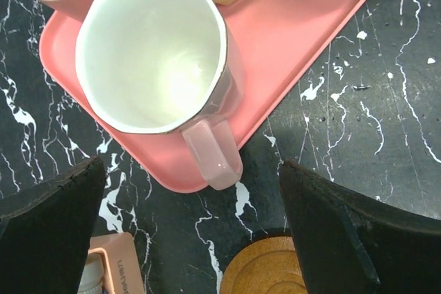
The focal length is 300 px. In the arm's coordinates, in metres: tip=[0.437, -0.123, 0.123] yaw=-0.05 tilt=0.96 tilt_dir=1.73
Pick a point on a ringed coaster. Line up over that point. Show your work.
Ringed coaster: at (261, 273)
Where the gripper would land: (194, 164)
Error right in the picture ≈ 0.027 m
Error up in the picture ≈ -0.090 m
Picture right, in the arm's axes = (cos(yaw), sin(yaw)) = (cos(-0.05), sin(-0.05)) = (0.999, -0.050)
Picture up, in the arm's axes = (-sin(yaw), cos(yaw)) = (0.050, 0.999)
Move = error right × picture right + error up × picture up = 0.027 × (0.999, -0.050) + (-0.090) × (0.050, 0.999) = (0.022, -0.091) m
Goal = tip + move = (0.437, -0.123) + (0.022, -0.091) = (0.459, -0.214) m
Length of the move = √(0.022² + (-0.091)²) = 0.094 m
Lined up already (within 0.02 m)? 0.094 ≥ 0.02, so no
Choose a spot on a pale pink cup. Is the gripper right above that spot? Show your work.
Pale pink cup: at (149, 50)
Where the gripper would land: (194, 164)
Error right in the picture ≈ -0.034 m
Error up in the picture ≈ 0.068 m
Picture right, in the arm's axes = (cos(yaw), sin(yaw)) = (cos(-0.05), sin(-0.05)) = (0.999, -0.050)
Picture up, in the arm's axes = (-sin(yaw), cos(yaw)) = (0.050, 0.999)
Move = error right × picture right + error up × picture up = -0.034 × (0.999, -0.050) + 0.068 × (0.050, 0.999) = (-0.031, 0.070) m
Goal = tip + move = (0.437, -0.123) + (-0.031, 0.070) = (0.406, -0.053) m
Length of the move = √((-0.031)² + 0.070²) = 0.077 m
Lined up (within 0.02 m)? 0.077 ≥ 0.02, so no
